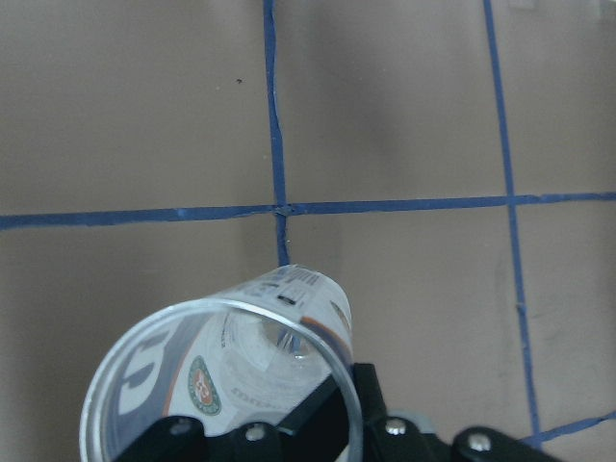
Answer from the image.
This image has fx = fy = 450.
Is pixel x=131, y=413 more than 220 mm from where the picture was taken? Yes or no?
No
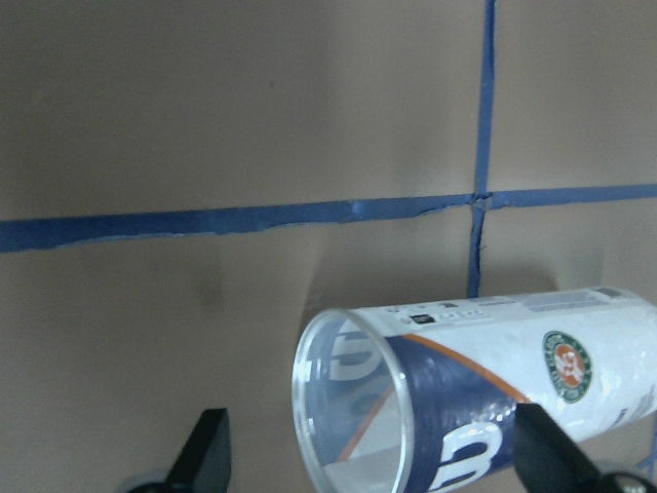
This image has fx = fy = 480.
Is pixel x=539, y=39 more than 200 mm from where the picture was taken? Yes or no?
Yes
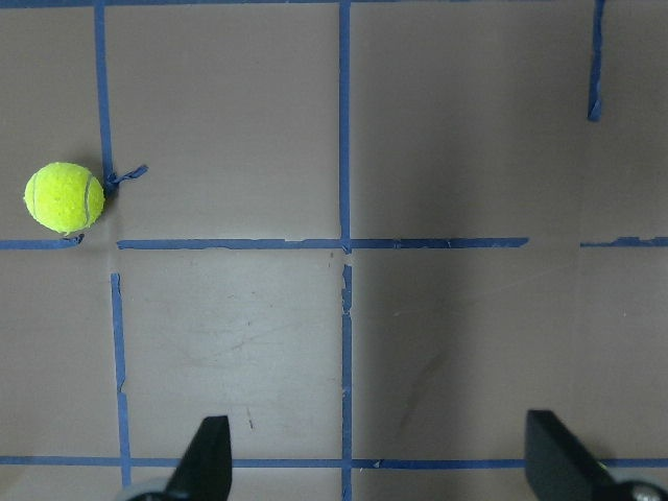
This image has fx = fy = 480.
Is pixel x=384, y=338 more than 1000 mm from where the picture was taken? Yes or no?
No
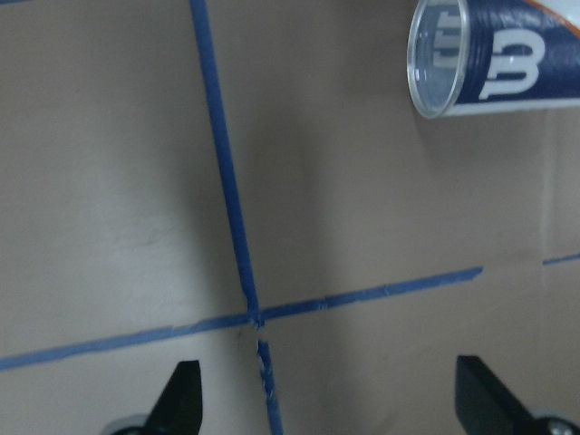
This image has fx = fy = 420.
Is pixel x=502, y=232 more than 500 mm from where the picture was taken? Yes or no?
No
